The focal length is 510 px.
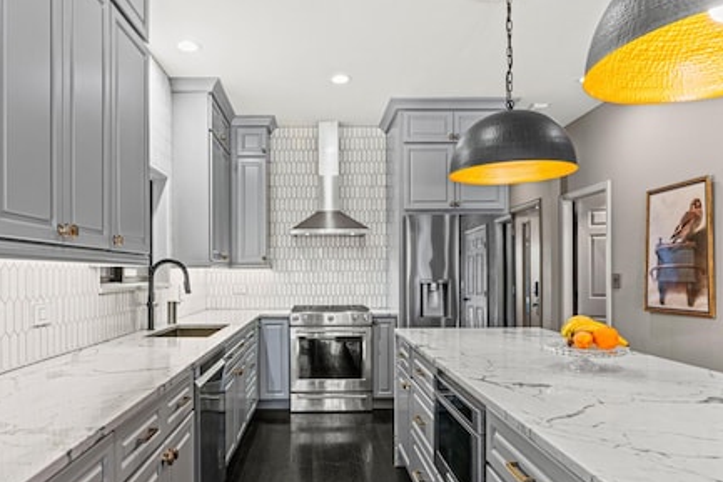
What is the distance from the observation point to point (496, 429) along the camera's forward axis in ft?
5.23

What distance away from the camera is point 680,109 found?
3.99 metres

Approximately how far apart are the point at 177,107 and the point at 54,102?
2.54 meters

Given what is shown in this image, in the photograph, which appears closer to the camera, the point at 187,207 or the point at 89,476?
the point at 89,476

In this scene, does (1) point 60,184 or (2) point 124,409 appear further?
(1) point 60,184

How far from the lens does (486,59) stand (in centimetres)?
380

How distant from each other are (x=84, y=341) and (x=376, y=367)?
2.82 metres

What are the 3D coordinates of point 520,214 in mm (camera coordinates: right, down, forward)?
(1876, -303, 6372)

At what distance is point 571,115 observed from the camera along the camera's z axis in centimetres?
527

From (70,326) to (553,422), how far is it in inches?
83.4

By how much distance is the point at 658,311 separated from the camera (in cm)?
413

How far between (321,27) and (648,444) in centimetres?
285

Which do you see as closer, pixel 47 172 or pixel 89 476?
pixel 89 476

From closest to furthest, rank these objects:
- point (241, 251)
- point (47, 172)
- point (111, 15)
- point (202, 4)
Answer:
point (47, 172) → point (111, 15) → point (202, 4) → point (241, 251)

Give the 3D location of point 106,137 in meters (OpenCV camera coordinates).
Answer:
(-1.03, -0.42, 1.98)

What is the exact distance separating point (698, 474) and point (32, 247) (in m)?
1.74

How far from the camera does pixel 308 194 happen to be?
5.36m

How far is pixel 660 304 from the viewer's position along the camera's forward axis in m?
4.10

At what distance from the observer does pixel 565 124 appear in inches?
218

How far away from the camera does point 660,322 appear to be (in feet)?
13.6

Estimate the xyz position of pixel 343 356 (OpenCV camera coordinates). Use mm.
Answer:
(-183, 1060, 4590)

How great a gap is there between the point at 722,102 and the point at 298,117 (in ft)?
10.8

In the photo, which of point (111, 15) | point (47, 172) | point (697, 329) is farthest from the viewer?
point (697, 329)
